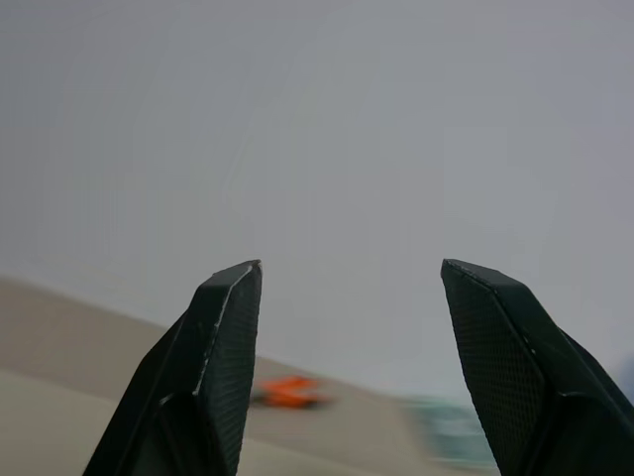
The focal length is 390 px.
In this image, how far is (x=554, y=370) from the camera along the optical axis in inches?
2.35

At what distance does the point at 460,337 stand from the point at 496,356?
0.071ft

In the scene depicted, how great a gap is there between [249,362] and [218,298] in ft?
0.066

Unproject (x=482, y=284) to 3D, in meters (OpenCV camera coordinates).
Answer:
(0.034, 0.009, 0.079)

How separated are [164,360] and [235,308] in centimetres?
1.7

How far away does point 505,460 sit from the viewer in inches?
2.73

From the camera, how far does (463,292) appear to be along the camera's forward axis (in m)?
0.091

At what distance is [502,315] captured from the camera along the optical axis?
0.070 metres

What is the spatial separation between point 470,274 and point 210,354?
57 millimetres

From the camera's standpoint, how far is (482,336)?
0.259ft

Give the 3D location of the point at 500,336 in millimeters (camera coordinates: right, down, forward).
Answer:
(34, 18, 71)

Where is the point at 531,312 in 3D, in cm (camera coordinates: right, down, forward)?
(3.8, 1.3, 6.9)

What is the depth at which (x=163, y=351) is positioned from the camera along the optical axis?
6.6 cm

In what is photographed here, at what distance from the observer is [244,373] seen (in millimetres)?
81

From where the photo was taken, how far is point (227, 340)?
70mm

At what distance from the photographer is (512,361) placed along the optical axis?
0.067 meters
